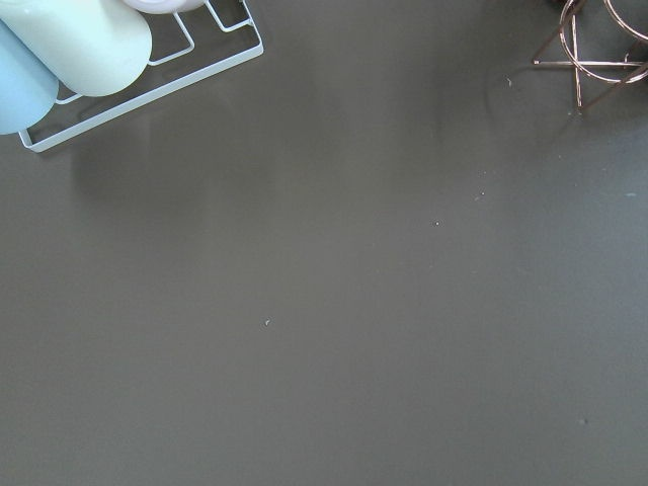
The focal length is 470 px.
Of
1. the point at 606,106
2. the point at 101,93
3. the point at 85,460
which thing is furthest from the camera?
the point at 606,106

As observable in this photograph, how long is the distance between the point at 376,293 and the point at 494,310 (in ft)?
0.342

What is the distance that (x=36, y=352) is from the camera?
413mm

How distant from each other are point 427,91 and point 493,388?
27.1 cm

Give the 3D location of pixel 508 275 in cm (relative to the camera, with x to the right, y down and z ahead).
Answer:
(16.2, 2.7, 41.5)

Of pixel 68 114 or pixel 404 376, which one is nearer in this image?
pixel 404 376

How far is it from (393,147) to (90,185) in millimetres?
277

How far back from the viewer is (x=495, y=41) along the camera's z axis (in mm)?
437

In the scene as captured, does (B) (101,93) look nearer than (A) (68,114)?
Yes

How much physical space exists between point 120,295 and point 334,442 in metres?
0.227

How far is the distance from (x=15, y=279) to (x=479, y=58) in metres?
0.466

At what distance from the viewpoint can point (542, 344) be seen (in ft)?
1.339

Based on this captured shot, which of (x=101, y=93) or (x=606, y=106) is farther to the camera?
(x=606, y=106)

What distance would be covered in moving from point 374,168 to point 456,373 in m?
0.194

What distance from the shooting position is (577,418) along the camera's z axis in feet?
1.317

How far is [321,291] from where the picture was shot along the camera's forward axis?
1.363 ft

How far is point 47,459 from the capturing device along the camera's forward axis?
40.3cm

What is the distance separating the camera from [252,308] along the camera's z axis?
0.415 meters

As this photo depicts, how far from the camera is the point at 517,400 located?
404mm

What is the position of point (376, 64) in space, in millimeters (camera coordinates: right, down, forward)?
(48, -168, 436)

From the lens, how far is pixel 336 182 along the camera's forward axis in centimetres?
42.5

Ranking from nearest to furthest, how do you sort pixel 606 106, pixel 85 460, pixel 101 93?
pixel 101 93 < pixel 85 460 < pixel 606 106

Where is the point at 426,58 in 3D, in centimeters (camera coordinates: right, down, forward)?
(9.5, -17.4, 43.6)
